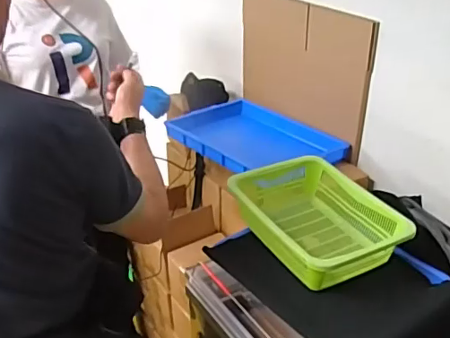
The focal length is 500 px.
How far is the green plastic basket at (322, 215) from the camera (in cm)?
98.0
